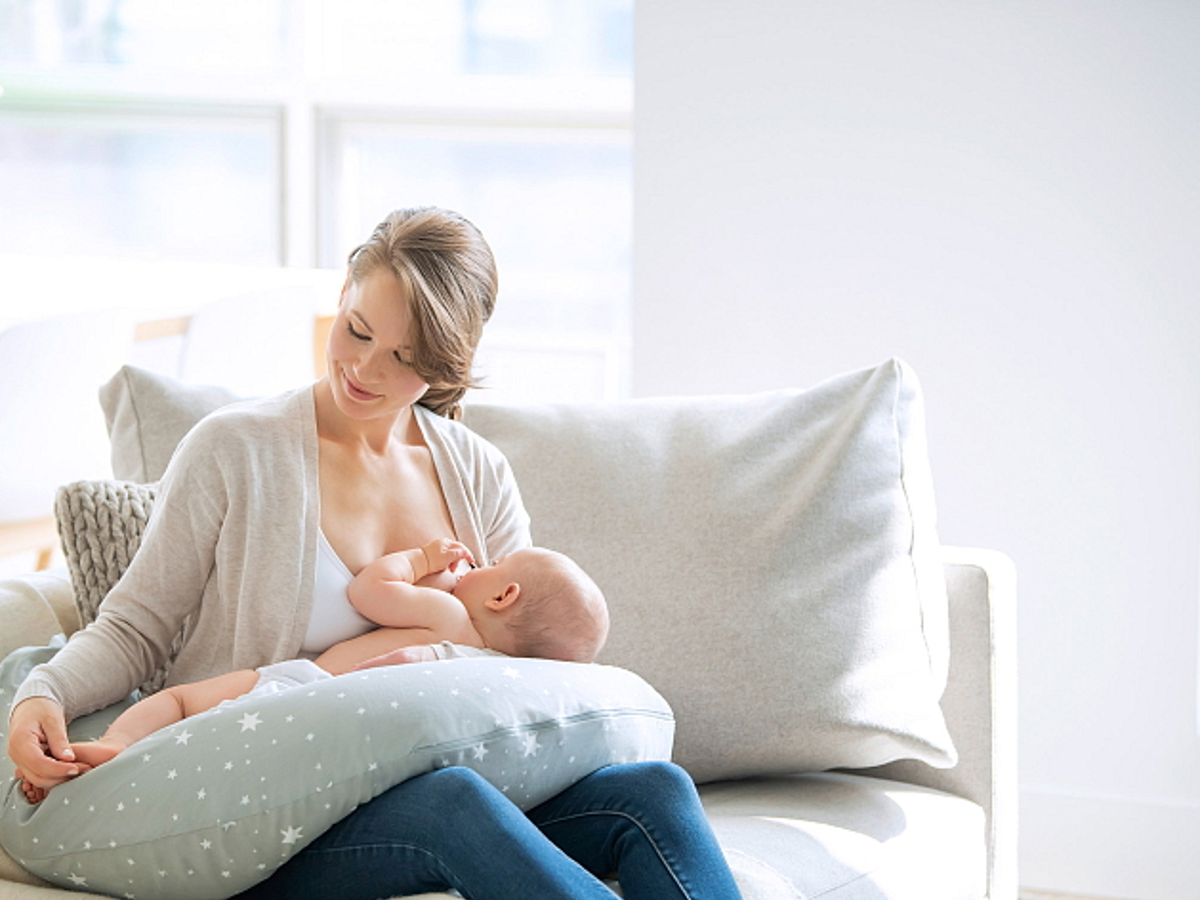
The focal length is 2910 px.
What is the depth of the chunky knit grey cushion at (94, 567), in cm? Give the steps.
Edge pixels: (104, 480), (144, 697)
True span: about 23.2 cm
Apparent span = sqrt((144 - 104)^2 + (697 - 480)^2) = 221 px
Depth = focal length * true span / apparent span = 2910 * 23.2 / 221 = 305.5 cm
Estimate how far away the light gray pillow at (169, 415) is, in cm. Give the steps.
Edge pixels: (99, 399), (241, 399)
True span: about 15.5 cm
Apparent span = 241 - 99 = 142 px
Depth = focal length * true span / apparent span = 2910 * 15.5 / 142 = 317.6 cm
